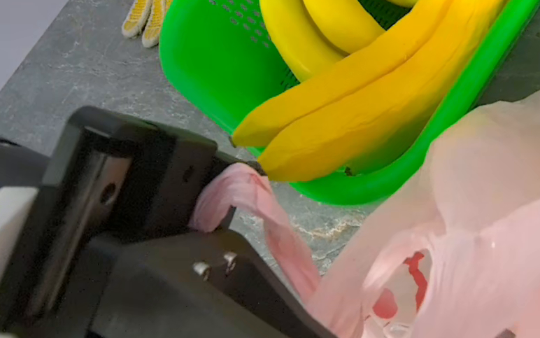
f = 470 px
Which is the closer of the two, pixel (x=453, y=42) or pixel (x=87, y=12)?
=> I'd say pixel (x=453, y=42).
what depth is pixel (x=157, y=83) at
Report lengths in cm.
=> Approximately 54.9 centimetres.
Depth to pixel (x=129, y=271), please. Report lengths in cm.
=> Its depth is about 13.8 centimetres.
How much distance lies between pixel (x=219, y=179) and pixel (x=129, y=271), point to point? Report lengths in cm.
=> approx 4.8 centimetres
From where the camera stands, is pixel (x=219, y=179) or pixel (x=64, y=90) closer?
=> Closer: pixel (x=219, y=179)
